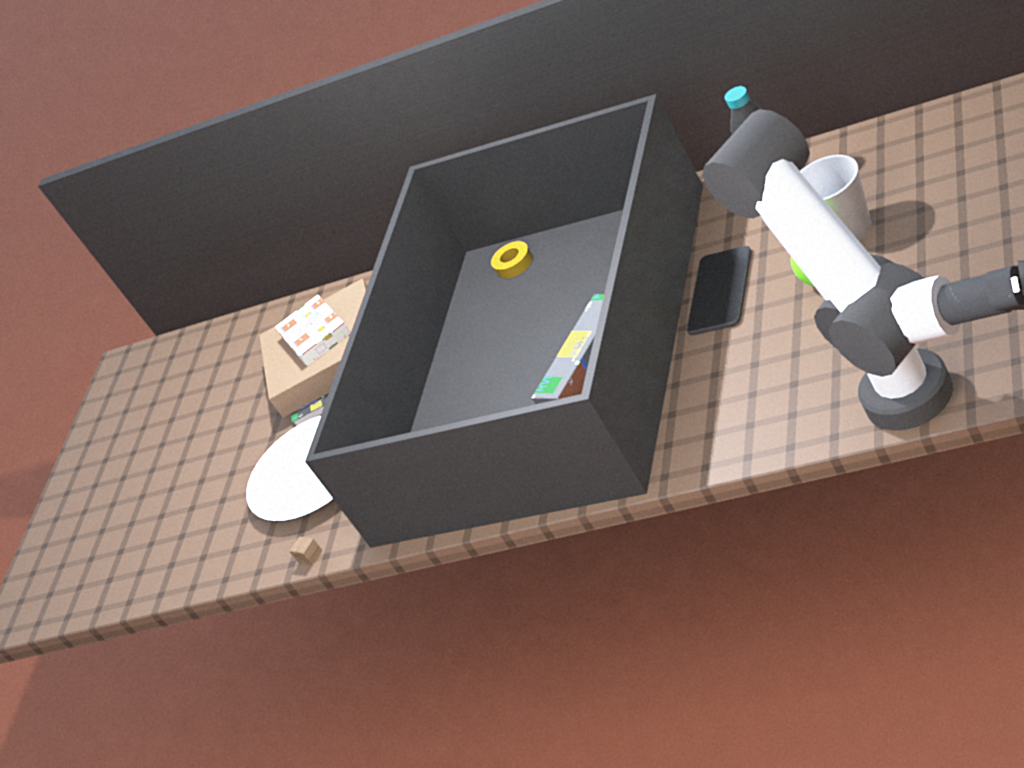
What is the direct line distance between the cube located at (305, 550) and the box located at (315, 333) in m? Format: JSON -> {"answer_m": 0.40}
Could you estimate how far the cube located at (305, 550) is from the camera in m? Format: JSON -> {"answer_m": 2.49}
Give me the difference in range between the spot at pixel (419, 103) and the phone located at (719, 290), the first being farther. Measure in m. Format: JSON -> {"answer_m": 0.41}
